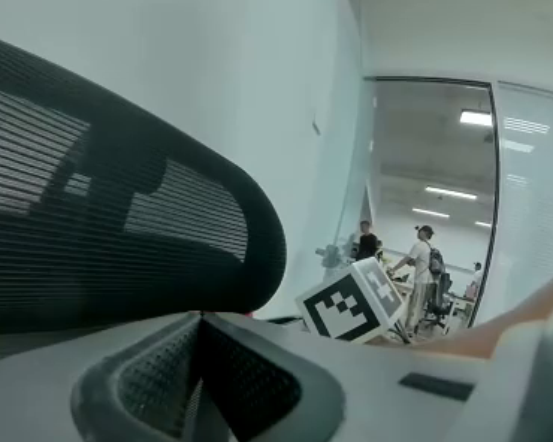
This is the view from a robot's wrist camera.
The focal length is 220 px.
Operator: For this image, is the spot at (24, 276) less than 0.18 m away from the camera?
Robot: Yep.
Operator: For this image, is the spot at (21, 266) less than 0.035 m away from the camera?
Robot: Nope.
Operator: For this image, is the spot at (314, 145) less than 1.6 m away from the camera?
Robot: Yep.
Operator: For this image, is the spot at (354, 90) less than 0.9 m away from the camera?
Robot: Nope.
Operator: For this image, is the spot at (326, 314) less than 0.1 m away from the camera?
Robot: Nope.
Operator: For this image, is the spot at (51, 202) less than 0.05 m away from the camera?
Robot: Nope.
